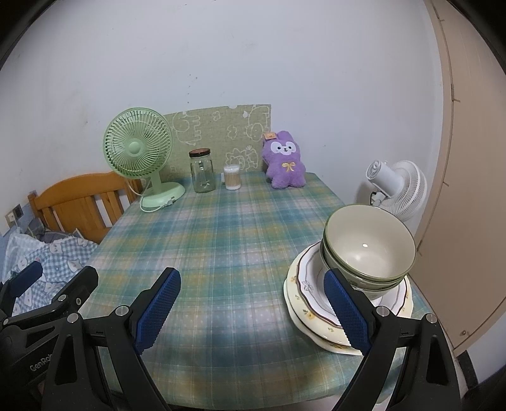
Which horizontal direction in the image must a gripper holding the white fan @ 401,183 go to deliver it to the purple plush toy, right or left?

left

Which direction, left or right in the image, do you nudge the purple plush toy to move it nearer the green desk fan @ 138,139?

left

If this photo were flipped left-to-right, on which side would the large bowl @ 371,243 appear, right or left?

left

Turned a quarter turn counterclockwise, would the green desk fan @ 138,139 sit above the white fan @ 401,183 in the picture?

no

